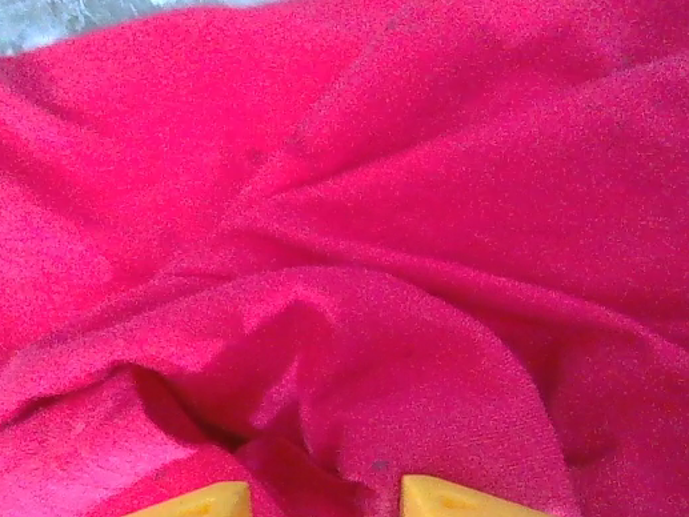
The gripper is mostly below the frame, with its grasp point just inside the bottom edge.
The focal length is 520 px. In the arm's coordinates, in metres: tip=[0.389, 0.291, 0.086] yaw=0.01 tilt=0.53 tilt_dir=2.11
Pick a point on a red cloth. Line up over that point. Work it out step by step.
Red cloth: at (316, 249)
Going straight down, the gripper lands at: (339, 487)
Offset right in the image ≈ -0.009 m
Offset up in the image ≈ 0.049 m
Image right, in the arm's axes = (cos(yaw), sin(yaw)) = (cos(0.01), sin(0.01)) = (1.000, 0.010)
Image up, in the arm's axes = (-sin(yaw), cos(yaw)) = (-0.010, 1.000)
Move = offset right * image right + offset up * image up = -0.009 * (1.000, 0.010) + 0.049 * (-0.010, 1.000) = (-0.009, 0.049) m
Goal = tip + move = (0.389, 0.291) + (-0.009, 0.049) = (0.380, 0.340) m
Length of the move = sqrt((-0.009)^2 + 0.049^2) = 0.050 m
Lined up before moving (within 0.02 m)? 0.050 >= 0.02, so no
